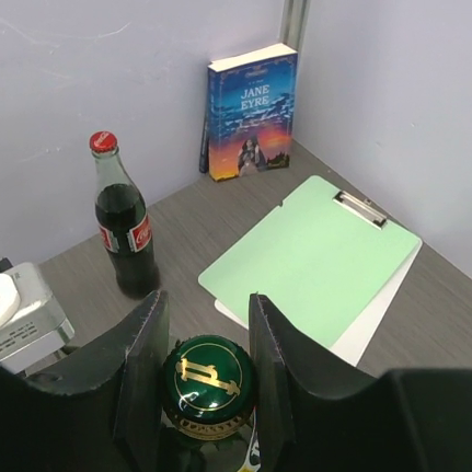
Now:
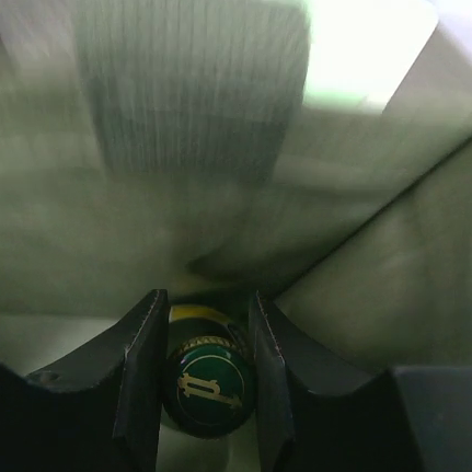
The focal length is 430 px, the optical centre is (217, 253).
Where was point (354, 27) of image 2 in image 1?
[367, 250]
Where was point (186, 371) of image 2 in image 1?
moved
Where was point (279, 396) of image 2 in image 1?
on the gripper
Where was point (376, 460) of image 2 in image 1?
on the gripper
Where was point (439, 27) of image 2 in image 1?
[424, 245]
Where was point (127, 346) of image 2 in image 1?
on the gripper
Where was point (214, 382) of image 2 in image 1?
moved
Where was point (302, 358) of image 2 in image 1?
on the gripper
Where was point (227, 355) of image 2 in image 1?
moved
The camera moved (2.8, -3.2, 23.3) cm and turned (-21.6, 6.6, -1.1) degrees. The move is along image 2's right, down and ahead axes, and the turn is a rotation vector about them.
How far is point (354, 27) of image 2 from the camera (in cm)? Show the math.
In image 1: (367, 250)
Lens distortion: small
Corrected for the turn = (367, 250) rotated by (21.6, -6.6, 1.1) degrees = (324, 85)
Shift in y = 85 - 27 = 58 px
Pixels from centre = 85 - 253 = -168 px
Depth = (focal length * move down - pixels from centre * move ahead) / shift = (430 * (-3.2) - (-168) * 23.3) / 58 = (-1376 - (-3914.4)) / 58 = 2538.4 / 58 = 43.8 cm
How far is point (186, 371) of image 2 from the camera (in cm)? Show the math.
In image 1: it moved, so can't triangulate
Estimated depth ≈ 11.2 cm
